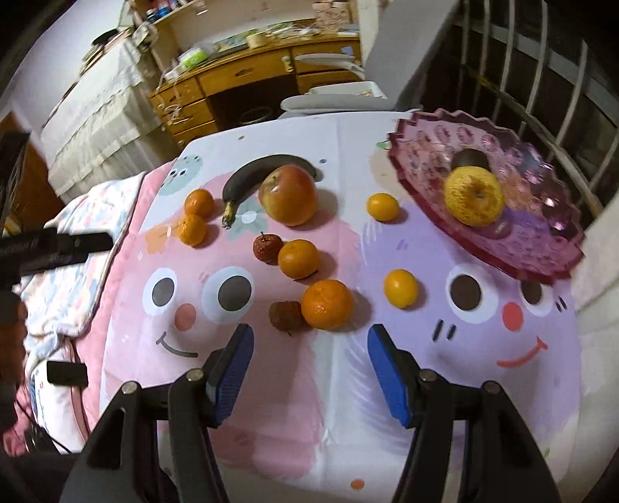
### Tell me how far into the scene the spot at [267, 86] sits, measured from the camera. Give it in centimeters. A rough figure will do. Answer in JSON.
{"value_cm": 120}

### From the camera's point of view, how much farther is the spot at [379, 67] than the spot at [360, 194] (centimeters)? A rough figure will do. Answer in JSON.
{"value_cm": 25}

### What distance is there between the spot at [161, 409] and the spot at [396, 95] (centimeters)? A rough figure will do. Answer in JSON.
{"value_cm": 67}

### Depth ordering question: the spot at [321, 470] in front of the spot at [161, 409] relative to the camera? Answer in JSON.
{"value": false}

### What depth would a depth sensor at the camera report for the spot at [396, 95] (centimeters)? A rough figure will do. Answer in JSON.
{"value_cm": 45}

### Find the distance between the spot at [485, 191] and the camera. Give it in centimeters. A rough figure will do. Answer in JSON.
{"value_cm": 18}

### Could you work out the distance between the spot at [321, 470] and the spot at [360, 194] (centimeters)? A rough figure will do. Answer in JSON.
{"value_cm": 30}

